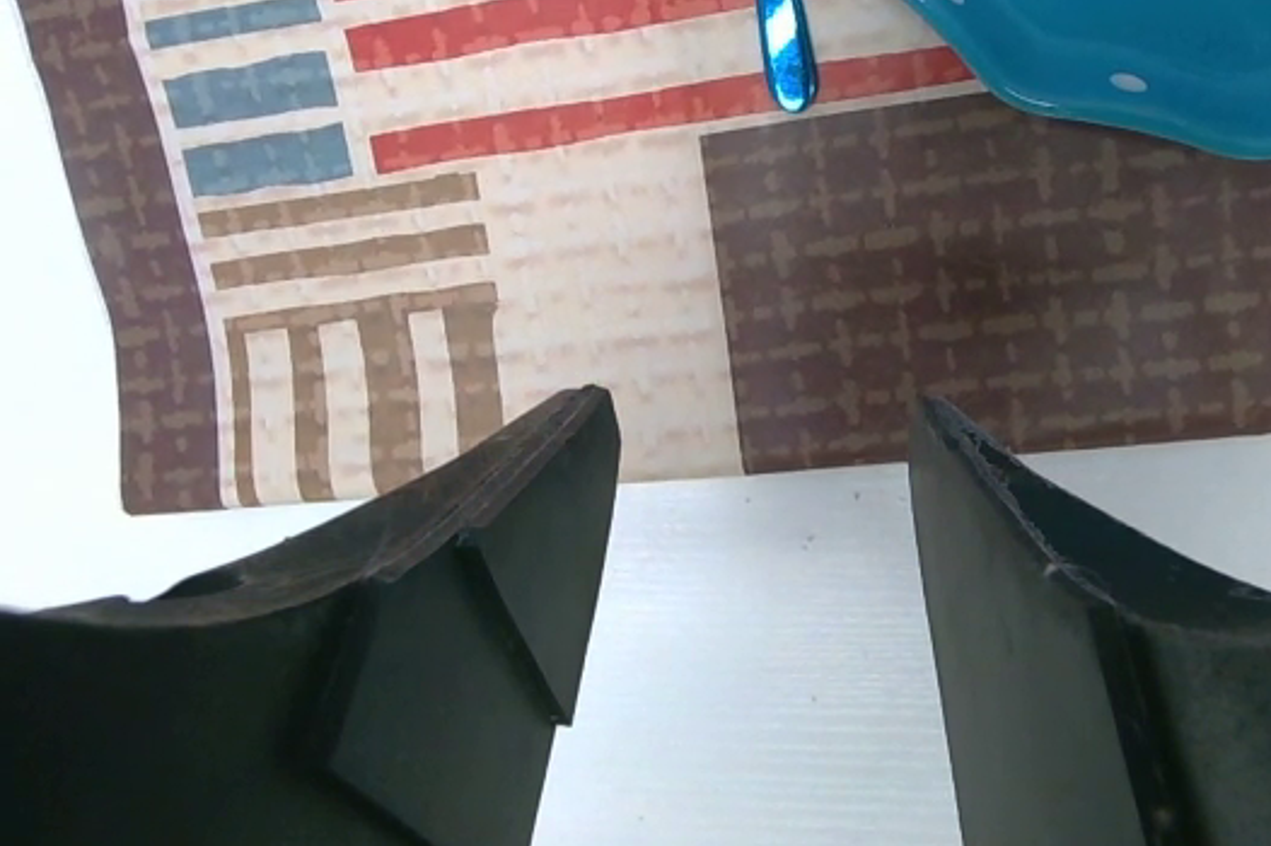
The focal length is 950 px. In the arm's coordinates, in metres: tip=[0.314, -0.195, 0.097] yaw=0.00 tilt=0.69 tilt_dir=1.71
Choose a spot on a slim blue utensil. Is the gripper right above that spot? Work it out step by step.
Slim blue utensil: pixel (781, 10)
Going straight down, the gripper lands at: (802, 302)
Error right in the image ≈ -0.005 m
Error up in the image ≈ 0.067 m
Image right, in the arm's axes = (cos(yaw), sin(yaw)) = (cos(0.00), sin(0.00)) = (1.000, 0.000)
Image up, in the arm's axes = (-sin(yaw), cos(yaw)) = (0.000, 1.000)
Move = error right × image right + error up × image up = -0.005 × (1.000, 0.000) + 0.067 × (0.000, 1.000) = (-0.005, 0.067) m
Target = tip + move = (0.314, -0.195) + (-0.005, 0.067) = (0.309, -0.128) m
Length of the move = √((-0.005)² + 0.067²) = 0.067 m
Lined up (within 0.02 m)? 0.067 ≥ 0.02, so no
